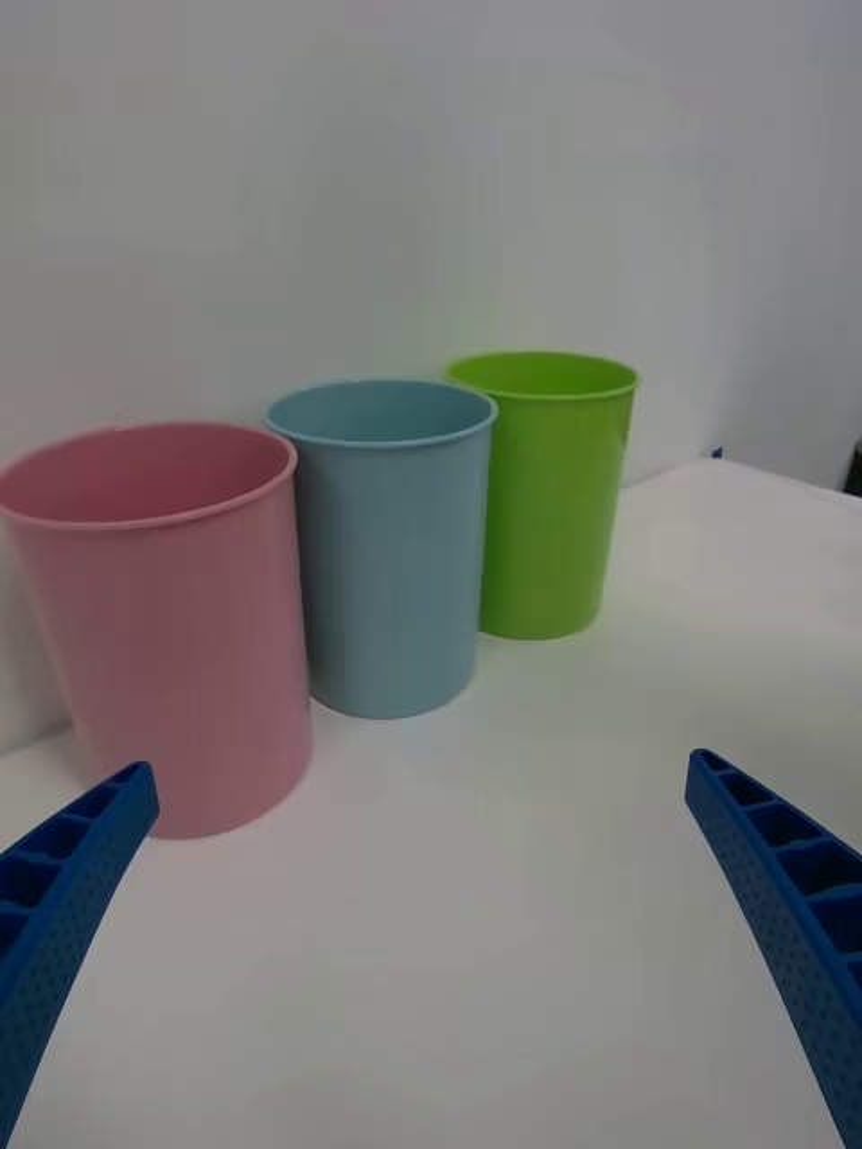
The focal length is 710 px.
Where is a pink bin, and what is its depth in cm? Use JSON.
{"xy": [166, 596], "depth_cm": 35.7}
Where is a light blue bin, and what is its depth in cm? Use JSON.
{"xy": [390, 508], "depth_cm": 45.1}
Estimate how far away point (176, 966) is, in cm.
37.3
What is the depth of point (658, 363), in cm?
85.9
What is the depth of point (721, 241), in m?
0.845
